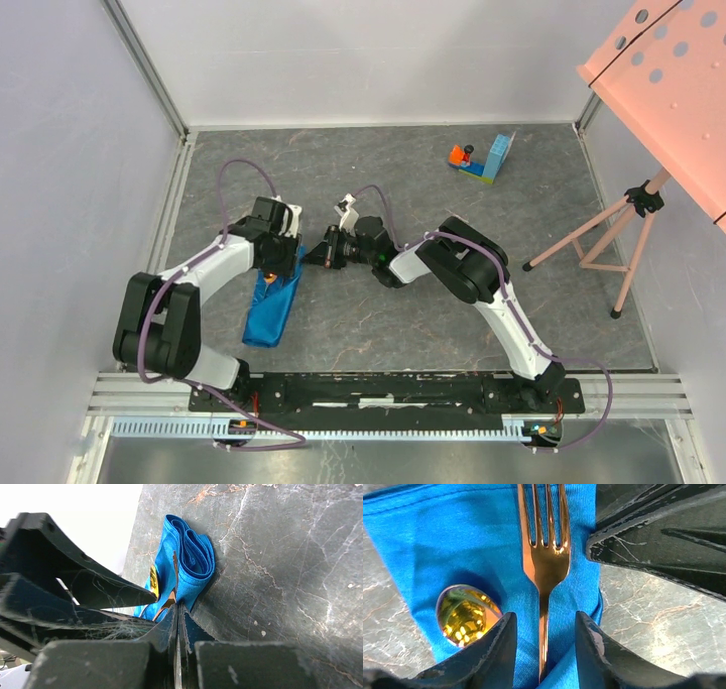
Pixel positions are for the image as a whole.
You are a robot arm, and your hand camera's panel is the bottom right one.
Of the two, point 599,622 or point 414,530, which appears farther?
point 599,622

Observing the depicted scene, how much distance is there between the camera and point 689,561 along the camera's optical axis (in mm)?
112

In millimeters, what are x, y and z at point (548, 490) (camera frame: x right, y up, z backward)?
(2, 41, -119)

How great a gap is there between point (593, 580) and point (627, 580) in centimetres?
2.7

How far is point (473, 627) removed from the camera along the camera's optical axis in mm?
149

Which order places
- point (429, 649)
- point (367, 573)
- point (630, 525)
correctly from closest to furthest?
1. point (630, 525)
2. point (367, 573)
3. point (429, 649)

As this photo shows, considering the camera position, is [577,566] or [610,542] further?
[577,566]

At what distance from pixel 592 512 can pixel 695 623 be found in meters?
0.105

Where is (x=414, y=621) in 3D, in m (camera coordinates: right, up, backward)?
(-0.078, -0.021, -0.172)

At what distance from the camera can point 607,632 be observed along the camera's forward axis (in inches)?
7.05

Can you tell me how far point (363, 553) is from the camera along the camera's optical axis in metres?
0.152

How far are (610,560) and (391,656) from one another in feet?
0.497

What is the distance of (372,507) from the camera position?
0.401ft

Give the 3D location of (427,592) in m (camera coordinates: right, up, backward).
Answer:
(-0.060, -0.003, -0.148)

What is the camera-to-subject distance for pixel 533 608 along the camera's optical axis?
6.12 inches

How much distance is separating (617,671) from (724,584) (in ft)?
0.232

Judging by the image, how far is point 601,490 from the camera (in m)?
0.139

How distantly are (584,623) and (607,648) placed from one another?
0.030 m

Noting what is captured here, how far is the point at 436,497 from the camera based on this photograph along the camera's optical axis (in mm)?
123

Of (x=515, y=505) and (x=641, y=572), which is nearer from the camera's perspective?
(x=515, y=505)

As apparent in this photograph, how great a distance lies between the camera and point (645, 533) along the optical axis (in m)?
0.108

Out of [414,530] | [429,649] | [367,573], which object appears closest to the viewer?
[414,530]
